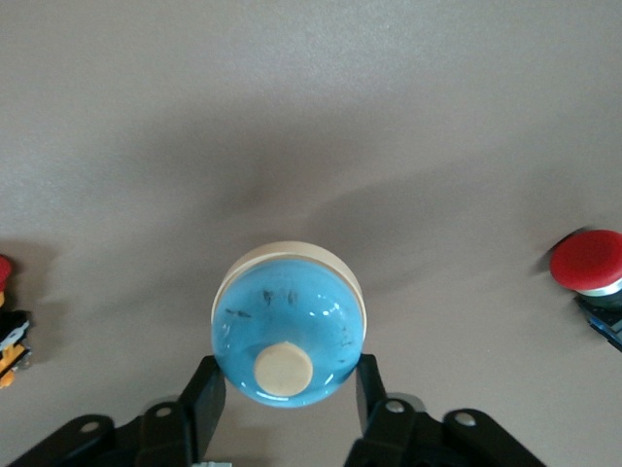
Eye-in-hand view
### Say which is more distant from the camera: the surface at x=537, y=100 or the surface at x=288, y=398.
surface at x=537, y=100

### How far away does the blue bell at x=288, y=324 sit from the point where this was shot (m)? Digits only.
0.126

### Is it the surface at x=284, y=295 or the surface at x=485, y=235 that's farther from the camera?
surface at x=485, y=235

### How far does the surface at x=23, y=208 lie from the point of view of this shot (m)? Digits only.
0.196

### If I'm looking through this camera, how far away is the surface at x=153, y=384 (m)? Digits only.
0.239

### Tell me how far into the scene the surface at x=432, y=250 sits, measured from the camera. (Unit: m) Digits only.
0.212

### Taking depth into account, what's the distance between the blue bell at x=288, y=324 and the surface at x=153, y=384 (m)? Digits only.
0.161

